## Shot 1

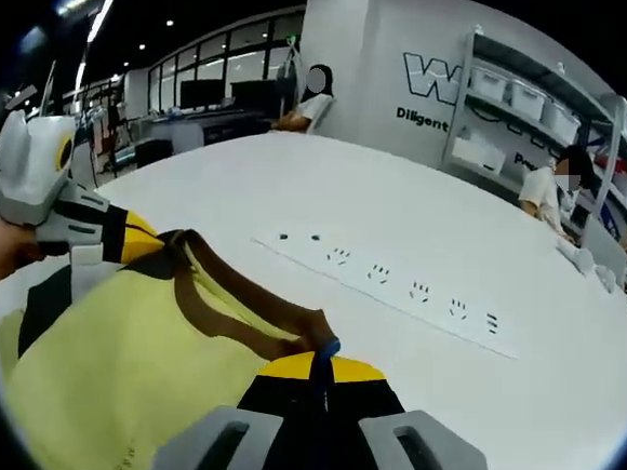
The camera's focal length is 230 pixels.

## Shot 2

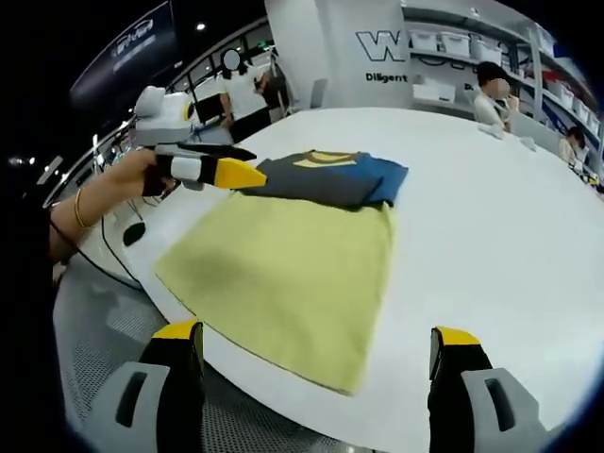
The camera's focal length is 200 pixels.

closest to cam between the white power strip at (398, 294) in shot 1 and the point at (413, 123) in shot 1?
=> white power strip at (398, 294) in shot 1
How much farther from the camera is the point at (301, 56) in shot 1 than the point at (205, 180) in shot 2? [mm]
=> 1620
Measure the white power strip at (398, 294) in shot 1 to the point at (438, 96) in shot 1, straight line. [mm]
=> 2304
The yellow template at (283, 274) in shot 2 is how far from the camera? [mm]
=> 233
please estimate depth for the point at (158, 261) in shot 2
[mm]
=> 302
